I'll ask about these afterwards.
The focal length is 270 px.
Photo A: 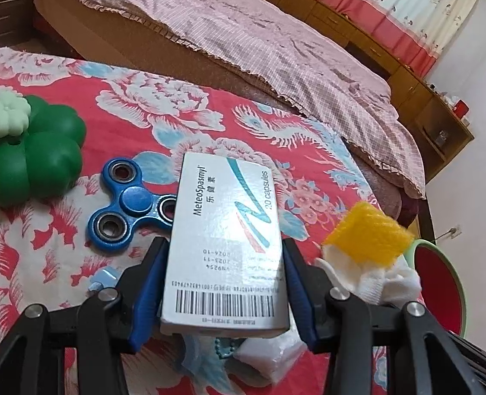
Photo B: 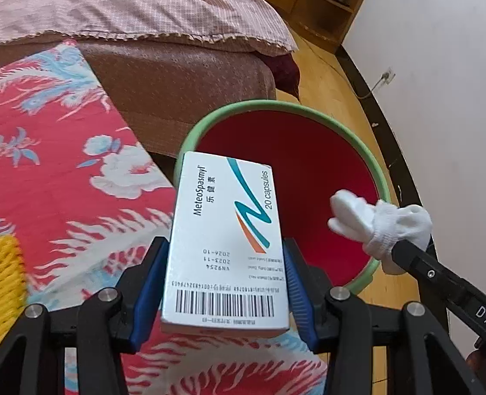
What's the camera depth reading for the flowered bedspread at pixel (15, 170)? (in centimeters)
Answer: Around 15.7 centimetres.
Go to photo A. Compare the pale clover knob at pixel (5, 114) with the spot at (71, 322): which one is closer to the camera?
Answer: The spot at (71, 322).
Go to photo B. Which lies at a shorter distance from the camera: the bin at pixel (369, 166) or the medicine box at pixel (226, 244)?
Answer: The medicine box.
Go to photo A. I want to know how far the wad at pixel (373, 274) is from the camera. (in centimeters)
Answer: Around 17.3 centimetres.
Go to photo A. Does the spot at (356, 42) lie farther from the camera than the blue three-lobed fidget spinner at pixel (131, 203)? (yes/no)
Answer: Yes.
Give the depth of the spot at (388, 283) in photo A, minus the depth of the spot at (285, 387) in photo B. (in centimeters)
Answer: 2.7 centimetres.
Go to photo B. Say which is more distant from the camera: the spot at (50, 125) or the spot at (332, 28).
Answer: The spot at (332, 28).
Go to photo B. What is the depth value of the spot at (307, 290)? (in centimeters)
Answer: Around 8.4 centimetres.
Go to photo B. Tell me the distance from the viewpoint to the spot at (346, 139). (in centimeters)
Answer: Around 32.2 centimetres.
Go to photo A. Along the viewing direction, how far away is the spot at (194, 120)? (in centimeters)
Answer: Around 25.9 centimetres.
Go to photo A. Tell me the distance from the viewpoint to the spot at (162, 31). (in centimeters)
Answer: Around 65.2 centimetres.
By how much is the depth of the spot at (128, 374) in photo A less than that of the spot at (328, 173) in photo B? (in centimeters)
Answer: 25.5 centimetres.
